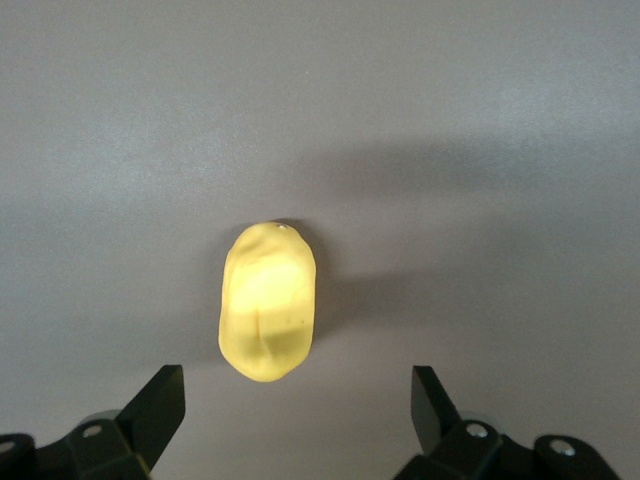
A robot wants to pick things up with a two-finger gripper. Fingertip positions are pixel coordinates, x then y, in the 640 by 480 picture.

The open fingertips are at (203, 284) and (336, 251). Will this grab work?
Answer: Yes

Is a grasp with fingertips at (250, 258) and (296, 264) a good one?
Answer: No

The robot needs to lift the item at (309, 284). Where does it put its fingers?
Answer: [[209, 289], [332, 294]]

